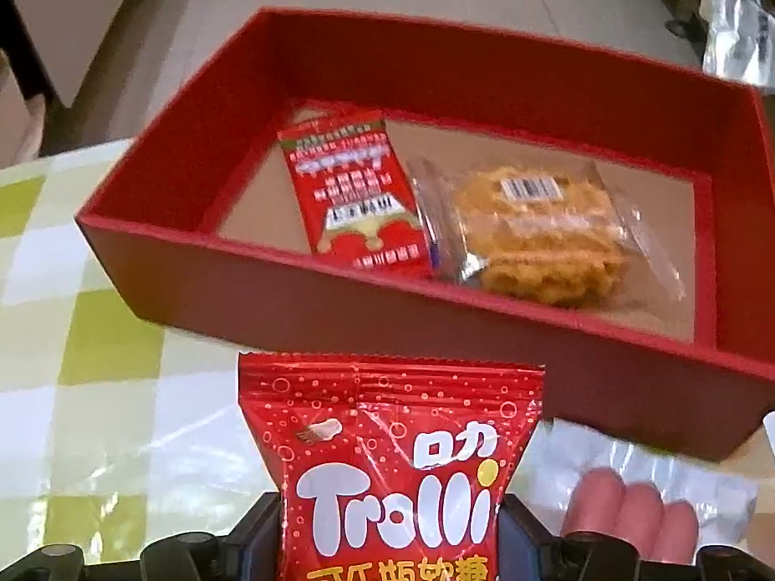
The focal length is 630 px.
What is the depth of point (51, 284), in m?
0.30
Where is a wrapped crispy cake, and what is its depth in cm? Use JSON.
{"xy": [543, 232], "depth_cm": 26.3}
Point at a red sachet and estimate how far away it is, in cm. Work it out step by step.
Position in the image: (359, 186)
Edge pixels: (300, 218), (410, 183)
Size in the image = √((410 − 300)² + (218 − 183)²) = 115 px
True size ≈ 5.8 cm
Depth = focal length × true size / size in the image = 630 × 5.8 / 115 = 31.8 cm
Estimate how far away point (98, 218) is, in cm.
22.9
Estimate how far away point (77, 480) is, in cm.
24.7
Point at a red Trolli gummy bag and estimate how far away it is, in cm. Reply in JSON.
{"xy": [397, 520], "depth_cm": 13.6}
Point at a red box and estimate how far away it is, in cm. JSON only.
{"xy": [754, 271], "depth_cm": 23.2}
